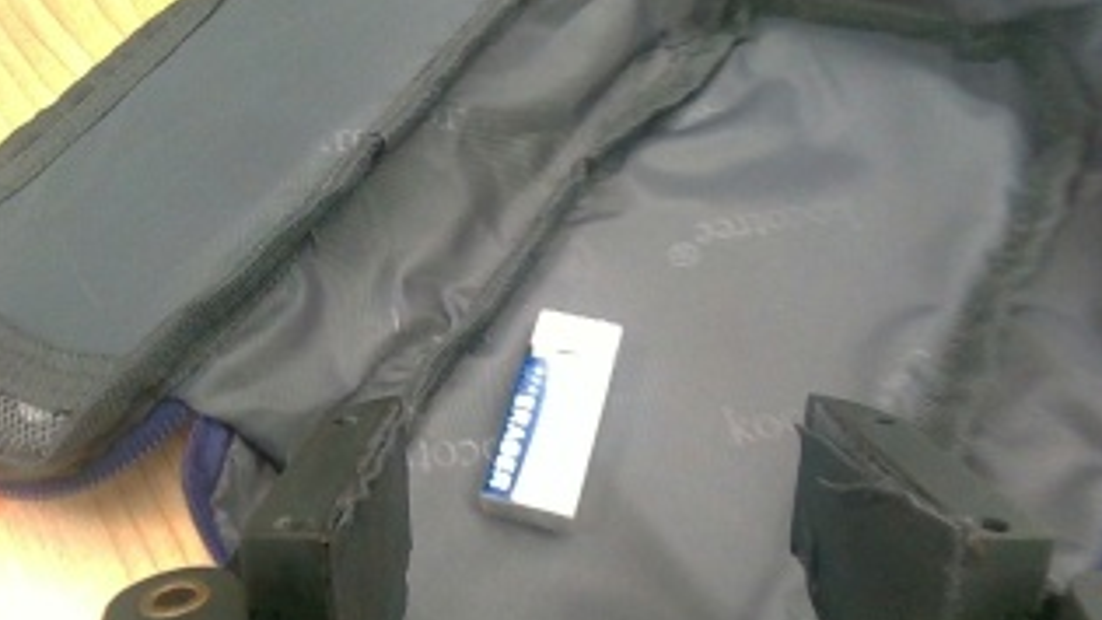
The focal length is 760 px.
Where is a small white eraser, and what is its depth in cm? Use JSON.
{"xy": [551, 415], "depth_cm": 14.9}
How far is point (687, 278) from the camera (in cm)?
17.1
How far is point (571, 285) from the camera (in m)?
0.173
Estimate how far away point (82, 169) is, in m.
0.179
